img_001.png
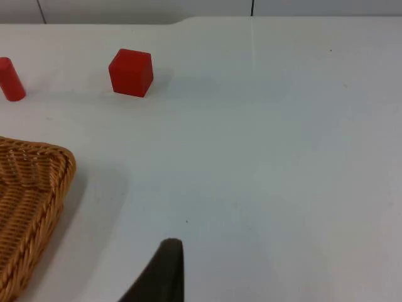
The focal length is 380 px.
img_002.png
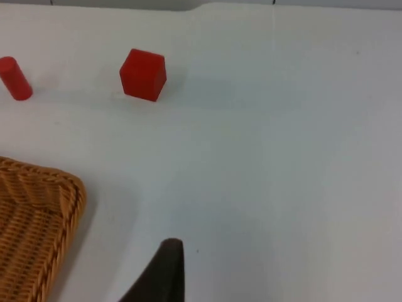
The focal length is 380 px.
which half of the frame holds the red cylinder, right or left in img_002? Left.
